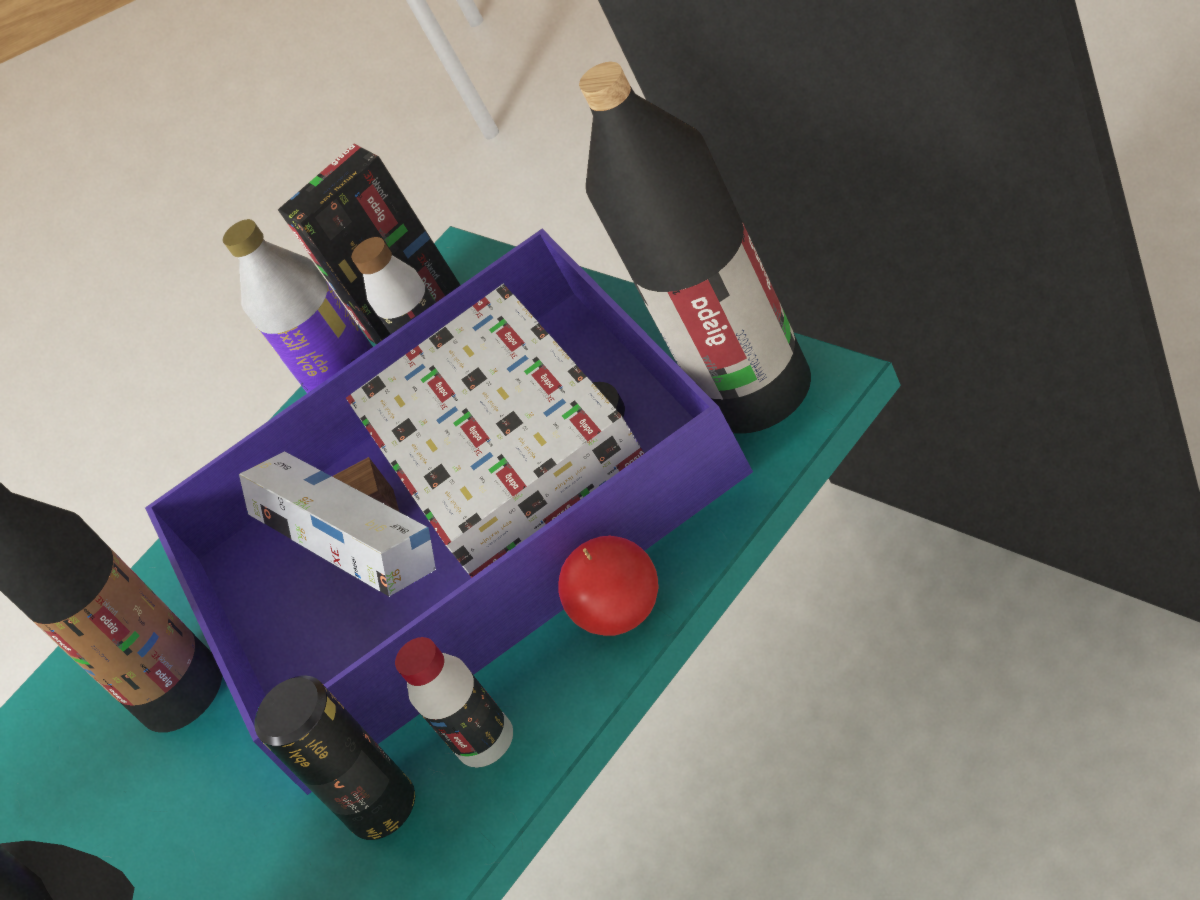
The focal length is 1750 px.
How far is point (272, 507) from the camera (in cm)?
135.4
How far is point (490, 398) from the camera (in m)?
1.314
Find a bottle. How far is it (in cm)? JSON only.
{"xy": [454, 703], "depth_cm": 116.6}
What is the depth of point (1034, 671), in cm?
193.8
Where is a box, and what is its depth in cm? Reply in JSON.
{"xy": [356, 217], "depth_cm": 147.6}
